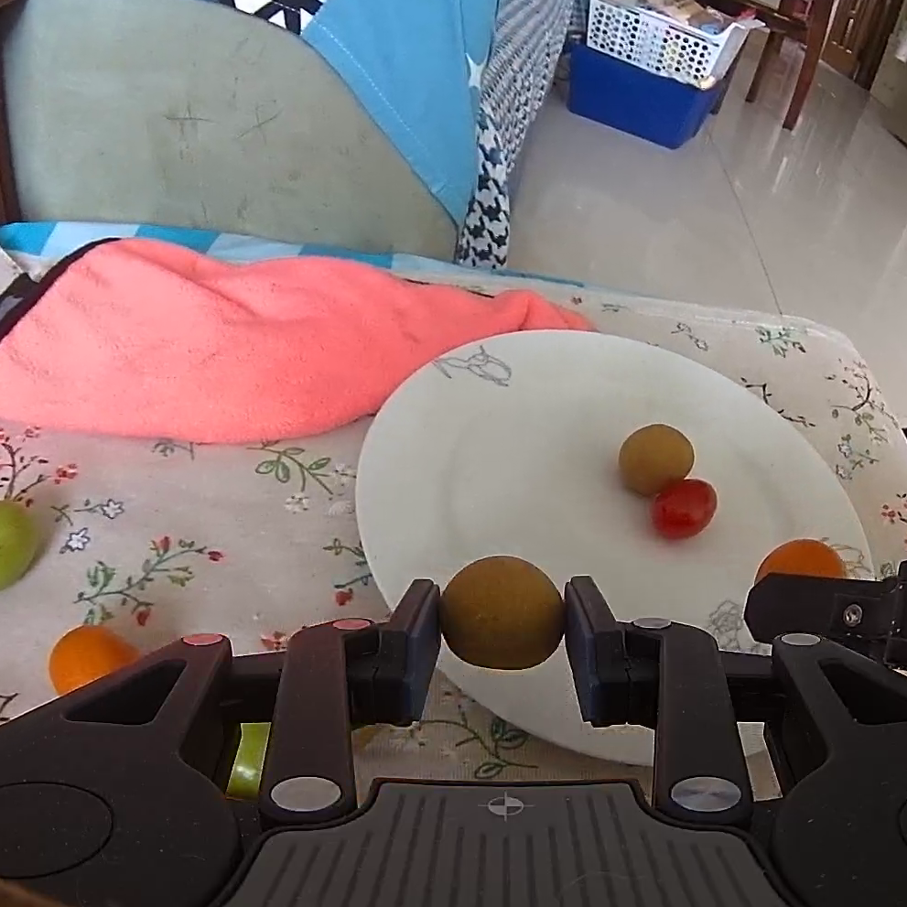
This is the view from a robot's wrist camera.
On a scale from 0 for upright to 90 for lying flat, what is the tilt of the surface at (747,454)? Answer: 74 deg.
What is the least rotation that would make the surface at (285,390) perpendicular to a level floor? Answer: 58 deg.
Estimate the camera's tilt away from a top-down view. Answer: 46 deg.
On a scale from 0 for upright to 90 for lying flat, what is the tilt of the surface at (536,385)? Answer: 75 deg.
